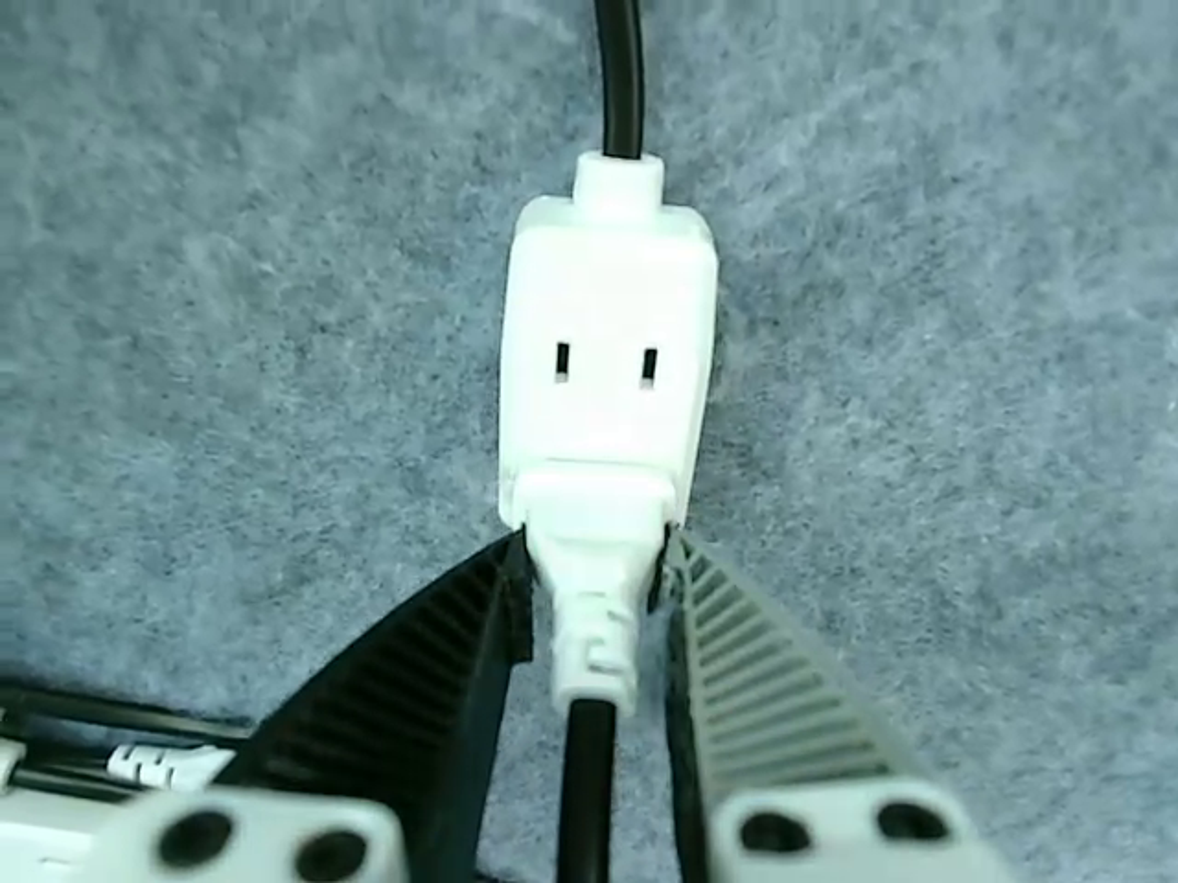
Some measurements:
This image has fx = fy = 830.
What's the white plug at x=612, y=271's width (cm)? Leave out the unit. 3.3
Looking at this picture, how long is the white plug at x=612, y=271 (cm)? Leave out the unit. 7.9
